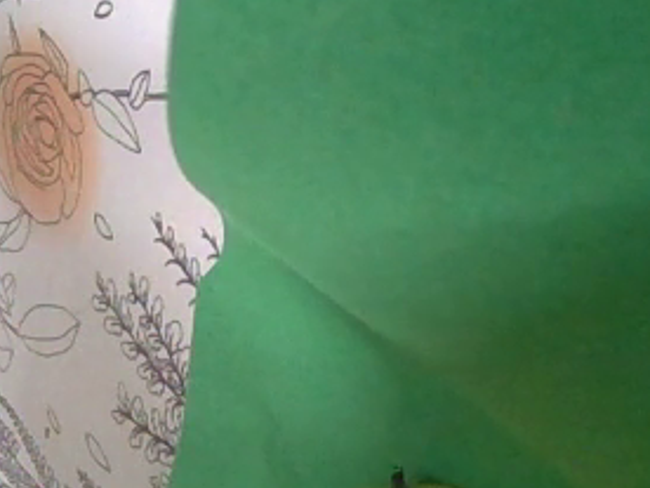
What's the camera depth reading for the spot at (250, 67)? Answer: Roughly 95 mm from the viewpoint.
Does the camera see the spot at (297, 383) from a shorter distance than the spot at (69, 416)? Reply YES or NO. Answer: YES
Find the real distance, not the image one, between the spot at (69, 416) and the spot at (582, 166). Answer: Close to 105 mm.
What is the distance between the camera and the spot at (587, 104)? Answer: Depth: 68 mm.
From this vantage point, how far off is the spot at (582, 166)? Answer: Depth: 69 mm.
